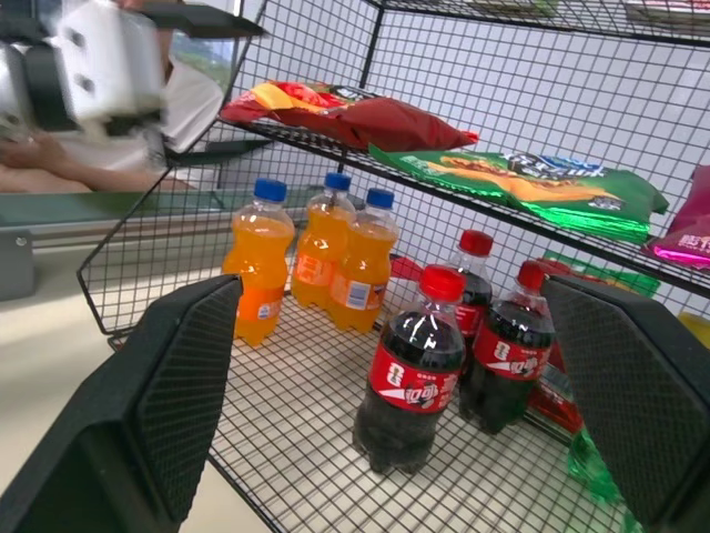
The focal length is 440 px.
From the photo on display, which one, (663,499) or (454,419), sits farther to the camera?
(454,419)

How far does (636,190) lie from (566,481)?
0.253 metres

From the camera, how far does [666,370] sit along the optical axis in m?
0.063

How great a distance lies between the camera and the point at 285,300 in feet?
1.772

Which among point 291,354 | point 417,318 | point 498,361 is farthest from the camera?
point 291,354

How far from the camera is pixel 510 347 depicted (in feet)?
1.178

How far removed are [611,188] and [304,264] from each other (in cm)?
33.2

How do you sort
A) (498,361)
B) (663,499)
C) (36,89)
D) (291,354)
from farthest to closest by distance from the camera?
(291,354), (498,361), (36,89), (663,499)

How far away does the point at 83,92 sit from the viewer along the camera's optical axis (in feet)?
0.667

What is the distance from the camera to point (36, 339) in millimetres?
370

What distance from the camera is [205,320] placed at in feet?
0.258

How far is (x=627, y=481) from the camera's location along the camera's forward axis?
7.1 cm

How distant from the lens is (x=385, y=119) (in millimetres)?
311

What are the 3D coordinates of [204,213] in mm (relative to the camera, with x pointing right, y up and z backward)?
(-182, 64, -545)

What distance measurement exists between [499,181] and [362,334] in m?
0.285

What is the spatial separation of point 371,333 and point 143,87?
1.204ft

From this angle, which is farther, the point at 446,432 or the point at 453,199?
the point at 446,432

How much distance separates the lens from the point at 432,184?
0.811 feet

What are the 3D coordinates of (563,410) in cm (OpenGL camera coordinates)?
(21.1, -14.5, -43.2)

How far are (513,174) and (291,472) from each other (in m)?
0.262

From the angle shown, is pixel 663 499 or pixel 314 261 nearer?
pixel 663 499

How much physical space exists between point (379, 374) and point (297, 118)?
0.642 ft

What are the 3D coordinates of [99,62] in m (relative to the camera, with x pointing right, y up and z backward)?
(-0.115, 0.093, -0.198)
